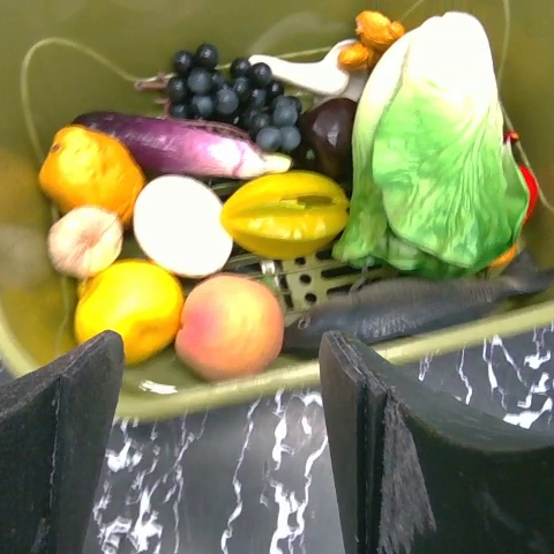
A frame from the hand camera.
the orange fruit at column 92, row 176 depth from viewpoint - 32.9 cm
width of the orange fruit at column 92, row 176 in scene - 6.3 cm
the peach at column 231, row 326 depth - 30.4 cm
